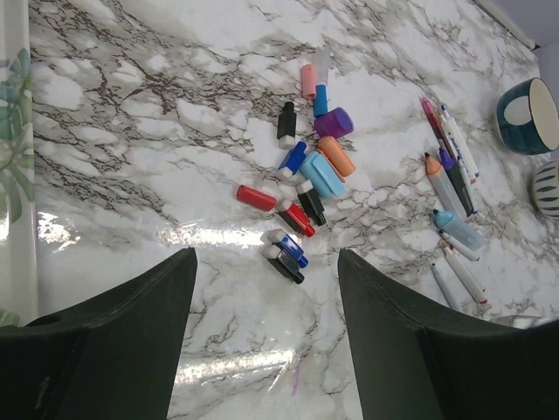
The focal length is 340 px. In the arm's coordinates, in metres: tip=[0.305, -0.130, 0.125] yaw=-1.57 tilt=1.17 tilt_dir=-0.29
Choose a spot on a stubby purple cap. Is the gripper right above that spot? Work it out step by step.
Stubby purple cap: at (336, 124)
Spot straight below the gripper: (184, 268)
Gap right in the picture ~ 0.121 m
Gap up in the picture ~ 0.130 m
Picture right, in the arm's axes = (cos(yaw), sin(yaw)) = (cos(-1.57), sin(-1.57)) = (0.001, -1.000)
Picture up, in the arm's axes = (-sin(yaw), cos(yaw)) = (1.000, 0.001)
Move = gap right * picture right + gap up * picture up = 0.121 * (0.001, -1.000) + 0.130 * (1.000, 0.001) = (0.130, -0.121) m
New position = tip + move = (0.305, -0.130) + (0.130, -0.121) = (0.435, -0.251) m
Length of the move = sqrt(0.130**2 + (-0.121)**2) = 0.178 m
Lined up (within 0.02 m)? 0.178 >= 0.02, so no
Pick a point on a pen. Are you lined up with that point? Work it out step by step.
Pen: at (466, 277)
Spot straight below the gripper: (184, 268)
Gap right in the picture ~ 0.356 m
Gap up in the picture ~ -0.001 m
Picture right, in the arm's axes = (cos(yaw), sin(yaw)) = (cos(-1.57), sin(-1.57)) = (0.001, -1.000)
Picture up, in the arm's axes = (-sin(yaw), cos(yaw)) = (1.000, 0.001)
Move = gap right * picture right + gap up * picture up = 0.356 * (0.001, -1.000) + (-0.001) * (1.000, 0.001) = (-0.001, -0.356) m
New position = tip + move = (0.305, -0.130) + (-0.001, -0.356) = (0.304, -0.486) m
Length of the move = sqrt((-0.001)**2 + (-0.356)**2) = 0.356 m
Lined up (within 0.02 m)? 0.356 >= 0.02, so no
